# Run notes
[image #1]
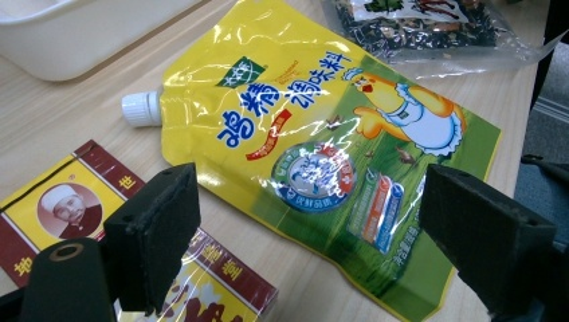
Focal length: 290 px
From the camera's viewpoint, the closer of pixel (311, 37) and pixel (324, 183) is pixel (324, 183).
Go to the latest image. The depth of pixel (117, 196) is 0.132 m.
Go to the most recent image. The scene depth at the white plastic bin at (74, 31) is 0.176 m.
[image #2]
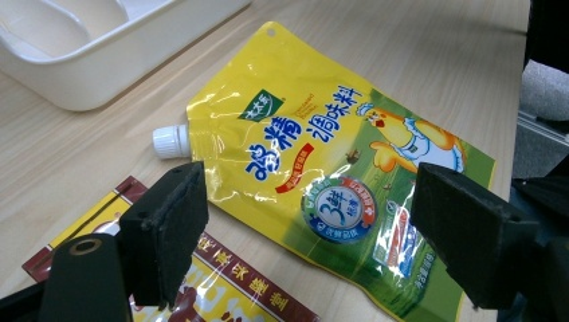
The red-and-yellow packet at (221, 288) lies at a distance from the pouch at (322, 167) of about 0.089 m.
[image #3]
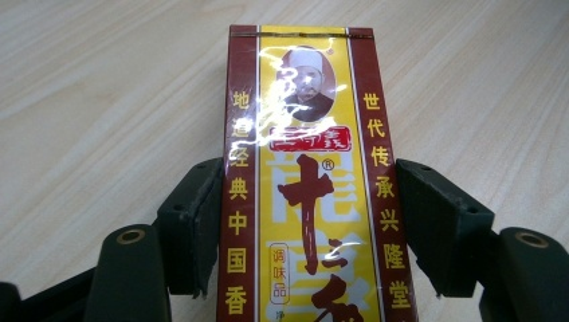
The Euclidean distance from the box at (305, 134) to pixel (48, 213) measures 0.107 m.
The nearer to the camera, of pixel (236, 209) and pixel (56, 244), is pixel (236, 209).
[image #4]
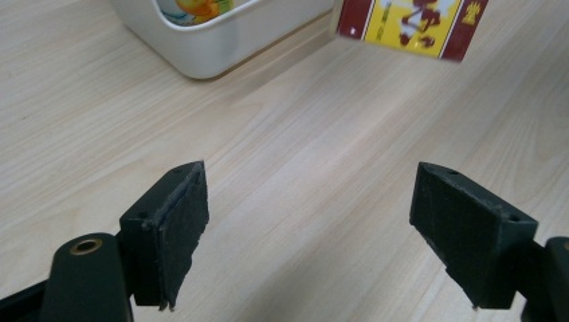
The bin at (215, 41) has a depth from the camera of 0.193 m.
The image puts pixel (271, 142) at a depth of 0.195 m.
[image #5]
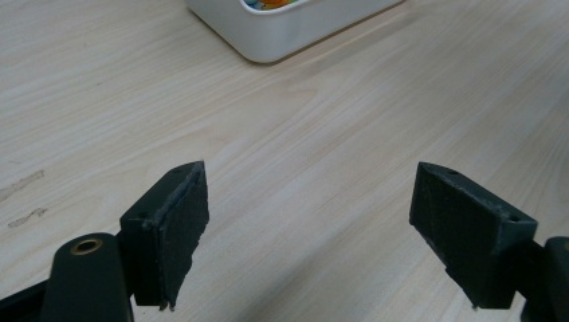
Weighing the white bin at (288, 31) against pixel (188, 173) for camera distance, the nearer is pixel (188, 173).
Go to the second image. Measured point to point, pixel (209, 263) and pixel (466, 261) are 0.104 m apart.
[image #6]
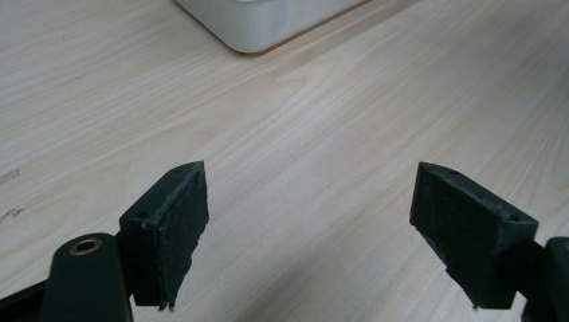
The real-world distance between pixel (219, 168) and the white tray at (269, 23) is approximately 0.111 m.
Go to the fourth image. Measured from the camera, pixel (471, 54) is 0.249 m away.
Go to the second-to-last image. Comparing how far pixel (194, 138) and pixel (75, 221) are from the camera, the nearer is pixel (75, 221).
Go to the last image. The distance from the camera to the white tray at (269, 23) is 0.207 m.
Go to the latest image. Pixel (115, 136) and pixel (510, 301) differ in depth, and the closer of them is pixel (510, 301).
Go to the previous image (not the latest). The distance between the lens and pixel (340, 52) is 0.254 m.
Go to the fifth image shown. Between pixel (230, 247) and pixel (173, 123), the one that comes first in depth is pixel (230, 247).
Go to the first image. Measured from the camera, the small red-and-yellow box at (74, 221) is 0.124 m away.
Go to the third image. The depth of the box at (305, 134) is 0.089 m.
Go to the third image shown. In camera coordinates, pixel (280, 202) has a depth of 0.081 m.
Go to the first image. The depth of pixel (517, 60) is 0.243 m.
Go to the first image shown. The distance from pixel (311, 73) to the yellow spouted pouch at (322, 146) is 0.059 m.
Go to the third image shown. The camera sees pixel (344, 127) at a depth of 0.090 m.
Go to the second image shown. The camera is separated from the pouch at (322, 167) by 0.180 m.
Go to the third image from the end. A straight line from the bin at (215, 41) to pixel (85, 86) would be 0.111 m long.
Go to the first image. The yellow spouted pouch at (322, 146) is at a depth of 0.158 m.
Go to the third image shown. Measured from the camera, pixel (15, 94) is 0.132 m away.
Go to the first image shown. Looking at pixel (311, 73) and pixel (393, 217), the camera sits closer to pixel (393, 217).
